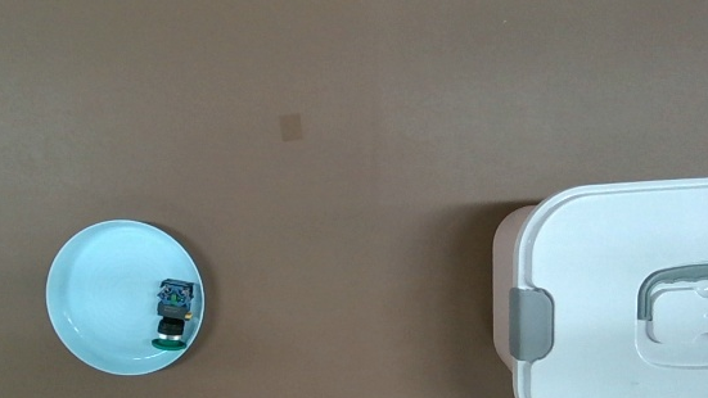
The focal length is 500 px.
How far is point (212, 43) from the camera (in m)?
0.555
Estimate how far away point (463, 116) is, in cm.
56.1
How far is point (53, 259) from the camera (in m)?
0.591
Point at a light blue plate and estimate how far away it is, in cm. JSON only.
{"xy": [108, 272], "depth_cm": 58.9}
